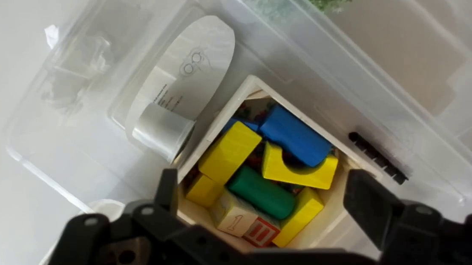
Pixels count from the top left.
Prompt: To reach the silvery cup, which way would the green cylinder need to slide across the image, right or left?
Response: left

Prompt: Imagine someone sliding the silvery cup over to the yellow arch block at column 278, row 164. Right or left, in the image?
Response: right

Prompt: Looking at the gripper camera image, is the silvery cup wider than 5.8 cm? Yes or no?
Response: No.

Prompt: The small wooden box at column 221, row 119 won't move. To reach it, does the yellow arch block at column 278, row 164 go up or down in the image?
Response: up

Prompt: Relative to the yellow brick at column 229, row 152, where is the small wooden box at column 221, row 119 along the camera's left/right, up/down and forward/back axes? In centimetres, please.
Response: 1.0 left; 2.6 up; 3.7 back

